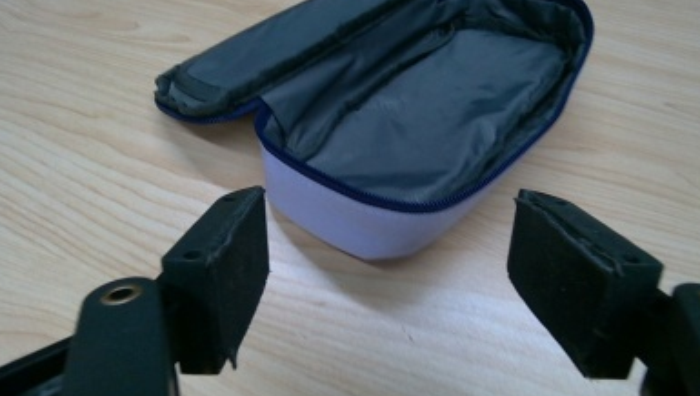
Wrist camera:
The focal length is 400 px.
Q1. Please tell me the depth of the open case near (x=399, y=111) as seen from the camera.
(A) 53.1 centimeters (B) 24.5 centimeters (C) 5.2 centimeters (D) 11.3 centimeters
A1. B

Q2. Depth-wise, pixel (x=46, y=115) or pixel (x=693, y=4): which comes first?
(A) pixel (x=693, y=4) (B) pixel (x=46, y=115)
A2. B

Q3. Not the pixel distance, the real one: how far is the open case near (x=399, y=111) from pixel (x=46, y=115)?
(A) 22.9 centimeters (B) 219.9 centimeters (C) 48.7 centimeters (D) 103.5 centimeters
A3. A

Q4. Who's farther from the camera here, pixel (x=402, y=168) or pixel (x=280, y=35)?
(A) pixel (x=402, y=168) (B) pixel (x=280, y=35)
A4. B

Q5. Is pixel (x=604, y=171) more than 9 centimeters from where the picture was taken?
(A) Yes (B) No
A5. A

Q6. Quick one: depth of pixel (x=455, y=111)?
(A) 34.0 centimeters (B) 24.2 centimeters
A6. B

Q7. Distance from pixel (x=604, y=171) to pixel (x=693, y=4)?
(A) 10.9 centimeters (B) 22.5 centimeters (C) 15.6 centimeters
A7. B

